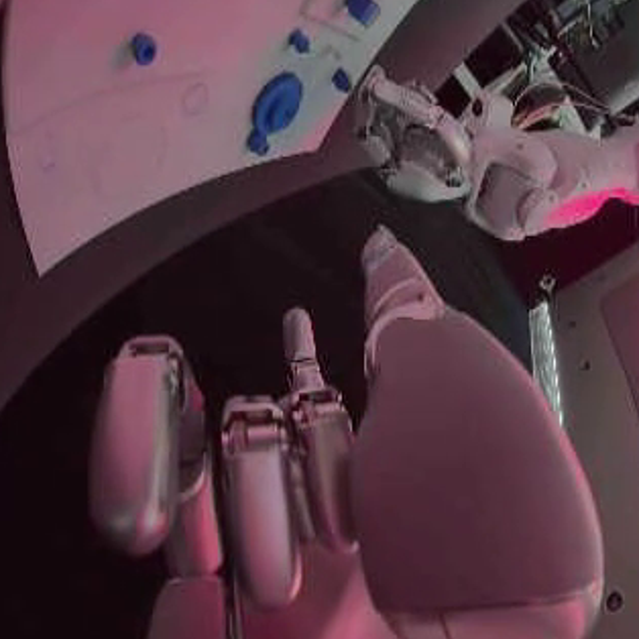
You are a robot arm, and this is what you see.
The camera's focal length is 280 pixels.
the spot at pixel (554, 369) or the spot at pixel (226, 173) farther away: spot at pixel (554, 369)
the spot at pixel (151, 194) depth from viewpoint (m): 0.23
depth diff the spot at pixel (564, 275) - the spot at pixel (583, 300) (m): 0.28
